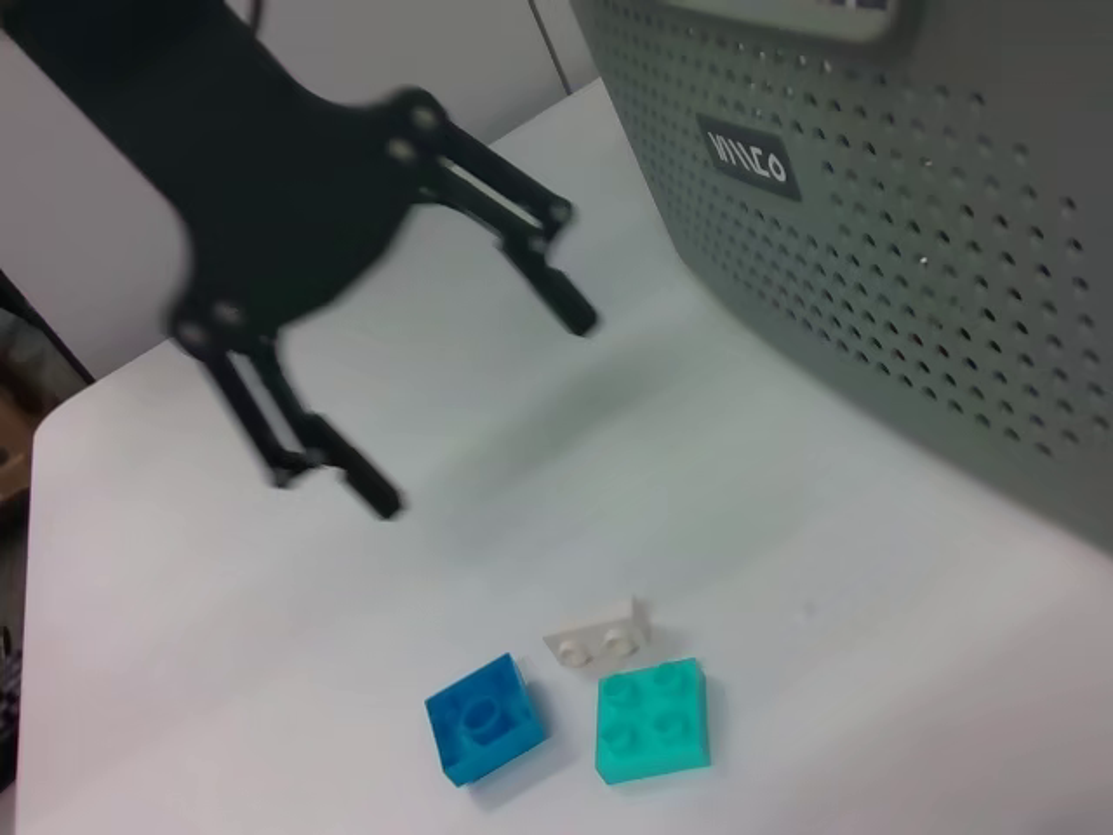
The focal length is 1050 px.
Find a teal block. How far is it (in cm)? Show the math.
Location: (651, 731)
Edge pixels: (597, 731), (704, 711)
Span in the image = √((704 − 597)² + (731 − 711)²) = 109 px
Physical span ≈ 3.2 cm
Distance from the camera = focal length × physical span / span in the image = 1050 × 3.2 / 109 = 30.8 cm
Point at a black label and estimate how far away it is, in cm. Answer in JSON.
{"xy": [748, 155], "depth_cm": 32.9}
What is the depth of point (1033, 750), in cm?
26.1
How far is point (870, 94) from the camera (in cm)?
25.2
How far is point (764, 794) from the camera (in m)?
0.282
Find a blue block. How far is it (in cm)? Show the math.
Location: (484, 721)
Edge pixels: (436, 747), (527, 696)
Span in the image = √((527 − 436)² + (747 − 696)²) = 104 px
Physical span ≈ 3.2 cm
Distance from the camera = focal length × physical span / span in the image = 1050 × 3.2 / 104 = 32.3 cm
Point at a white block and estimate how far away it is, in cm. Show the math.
Location: (597, 644)
Edge pixels: (560, 662), (647, 623)
Span in the image = √((647 − 560)² + (662 − 623)²) = 95 px
Physical span ≈ 3.1 cm
Distance from the camera = focal length × physical span / span in the image = 1050 × 3.1 / 95 = 34.3 cm
